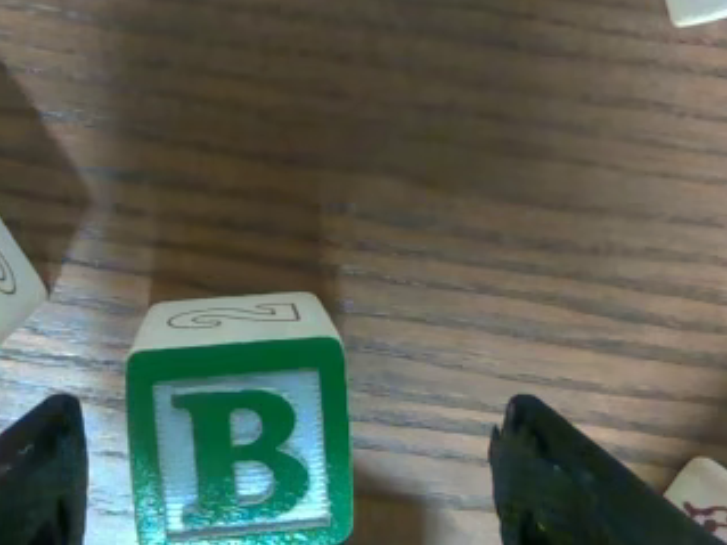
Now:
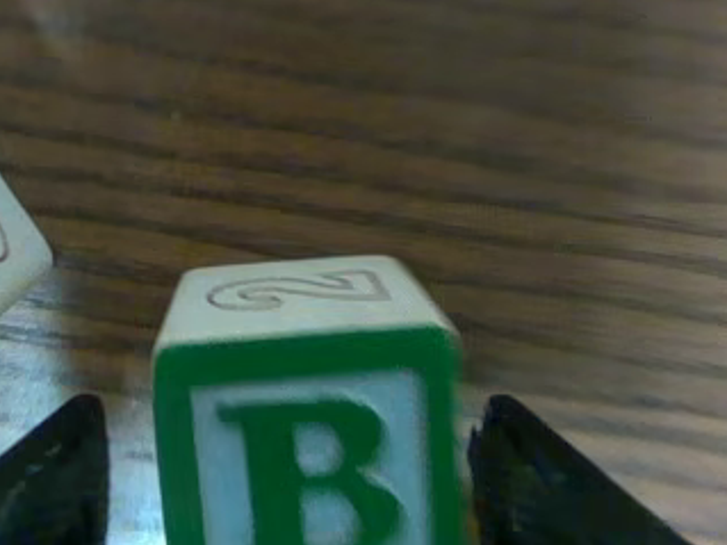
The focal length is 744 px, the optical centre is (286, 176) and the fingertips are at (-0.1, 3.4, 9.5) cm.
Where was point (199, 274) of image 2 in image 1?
[163, 306]
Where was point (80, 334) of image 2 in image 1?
[68, 355]
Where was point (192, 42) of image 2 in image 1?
[159, 128]
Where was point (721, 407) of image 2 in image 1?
[574, 412]
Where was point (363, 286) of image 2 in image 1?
[284, 312]
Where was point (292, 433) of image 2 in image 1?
[228, 415]
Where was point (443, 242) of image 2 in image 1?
[354, 283]
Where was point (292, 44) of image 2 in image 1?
[237, 130]
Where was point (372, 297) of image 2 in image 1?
[289, 320]
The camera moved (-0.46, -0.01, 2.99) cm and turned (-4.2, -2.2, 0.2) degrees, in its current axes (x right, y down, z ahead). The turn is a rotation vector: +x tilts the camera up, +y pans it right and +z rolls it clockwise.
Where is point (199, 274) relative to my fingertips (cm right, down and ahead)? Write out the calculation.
Same point in image 1: (163, 306)
Lens distortion: small
Corrected for the turn = (163, 306) rotated by (4.2, 2.2, -0.2) degrees = (194, 250)
Disparity in y = 250 - 274 = -24 px
Pixels from centre = 250 - 176 = 74 px
Depth = (focal length * move down - pixels from centre * move ahead) / disparity = (744 * (-0.01) - 74 * 2.99) / (-24) = (-7.44 - 221.26) / (-24) = -228.7 / (-24) = 9.5 cm
Right of the camera = (x - centre x) * depth / focal length = (199 - 286) * 9.5 / 744 = -1.1 cm
Down from the camera = (y - centre y) * depth / focal length = (274 - 176) * 9.5 / 744 = 1.3 cm
From the fingertips = (right, down, depth) - fingertips = (-1.1, 1.3, 9.5) - (-0.1, 3.4, 9.5) = (-1.0, -2.1, 0.0) cm
Between the fingers? no
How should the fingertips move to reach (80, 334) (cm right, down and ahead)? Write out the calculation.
Same point in image 1: (68, 355)
Lens distortion: small
Corrected for the turn = (68, 355) rotated by (4.2, 2.2, -0.2) degrees = (102, 297)
Disparity in y = 297 - 334 = -37 px
Pixels from centre = 297 - 176 = 121 px
Depth = (focal length * move down - pixels from centre * move ahead) / disparity = (744 * (-0.01) - 121 * 2.99) / (-37) = (-7.44 - 361.79) / (-37) = -369.23 / (-37) = 10.0 cm
Right of the camera = (x - centre x) * depth / focal length = (80 - 286) * 10.0 / 744 = -2.8 cm
Down from the camera = (y - centre y) * depth / focal length = (334 - 176) * 10.0 / 744 = 2.1 cm
From the fingertips = (right, down, depth) - fingertips = (-2.8, 2.1, 10.0) - (-0.1, 3.4, 9.5) = (-2.7, -1.3, 0.5) cm
Between the fingers? maybe
